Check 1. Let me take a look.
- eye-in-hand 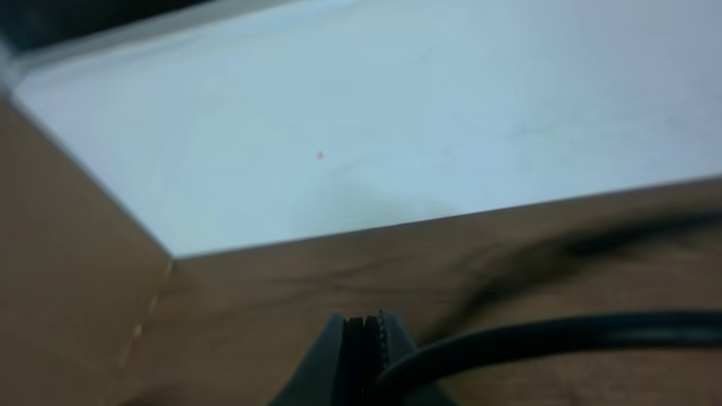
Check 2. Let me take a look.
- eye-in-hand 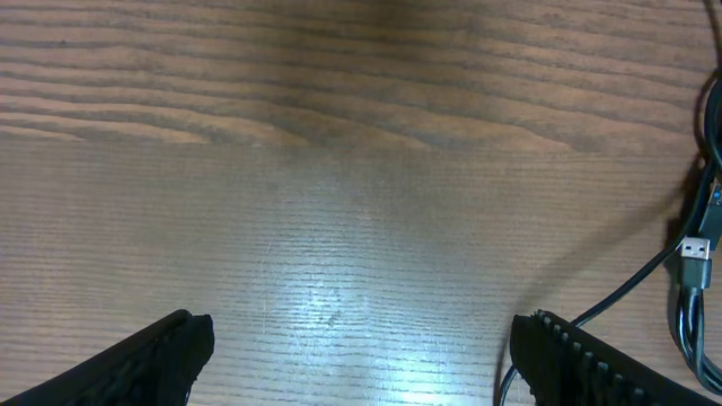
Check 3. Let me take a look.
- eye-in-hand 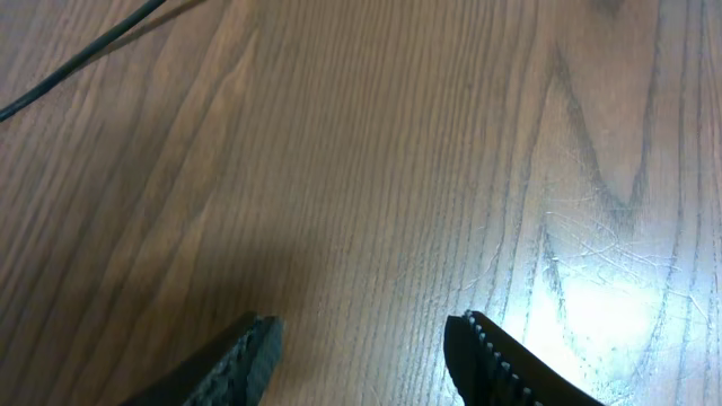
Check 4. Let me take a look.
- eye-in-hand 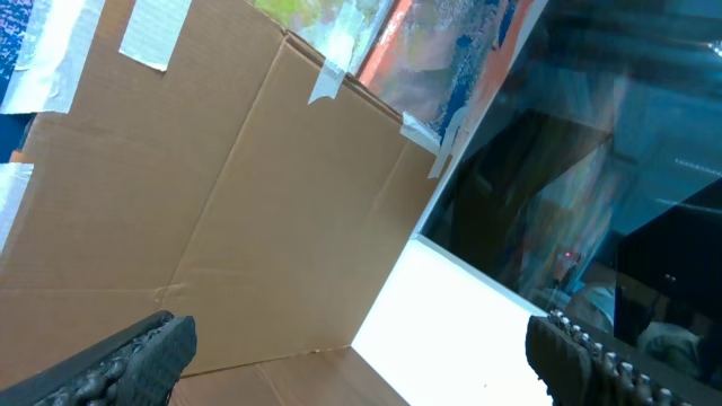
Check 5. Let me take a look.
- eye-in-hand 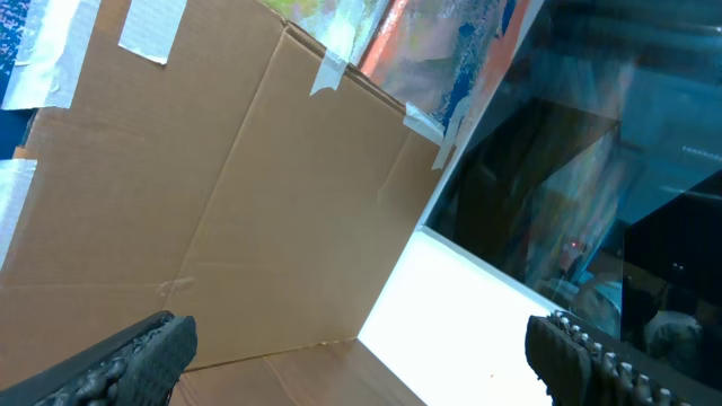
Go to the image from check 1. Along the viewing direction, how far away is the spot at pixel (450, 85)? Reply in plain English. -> It's 44.3 centimeters away.
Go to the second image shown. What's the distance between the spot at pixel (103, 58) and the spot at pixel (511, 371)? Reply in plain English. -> They're about 31.5 centimeters apart.
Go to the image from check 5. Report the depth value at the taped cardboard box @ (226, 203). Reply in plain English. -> About 52.0 centimeters from the camera.
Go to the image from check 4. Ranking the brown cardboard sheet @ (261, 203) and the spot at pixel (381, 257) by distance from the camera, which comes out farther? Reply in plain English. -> The more distant is the spot at pixel (381, 257).
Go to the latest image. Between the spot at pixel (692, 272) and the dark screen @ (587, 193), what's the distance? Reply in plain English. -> Best guess: 23.1 centimeters.
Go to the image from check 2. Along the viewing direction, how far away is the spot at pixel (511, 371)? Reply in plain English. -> 23.4 centimeters from the camera.
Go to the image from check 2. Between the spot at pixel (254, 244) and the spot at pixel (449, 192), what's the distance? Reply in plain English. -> The distance is about 12.4 centimeters.
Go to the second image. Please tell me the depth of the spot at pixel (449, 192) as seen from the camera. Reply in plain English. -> Around 22.4 centimeters.
